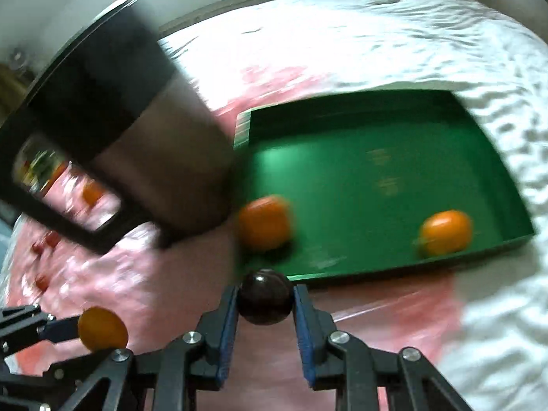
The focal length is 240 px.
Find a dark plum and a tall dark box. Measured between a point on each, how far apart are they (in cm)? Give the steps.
Dark plum: at (264, 297), depth ≈ 10.6 cm
Tall dark box: at (115, 130), depth ≈ 13.1 cm
Gap across the image ≈ 14.1 cm
Depth gap = 13.1 − 10.6 = 2.5 cm
Distance = √(gap across the image² + depth gap²) = √(14.1² + 2.5²) = 14.3 cm
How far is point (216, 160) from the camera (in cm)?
21.5
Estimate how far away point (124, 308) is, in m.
0.213
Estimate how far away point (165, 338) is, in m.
0.185
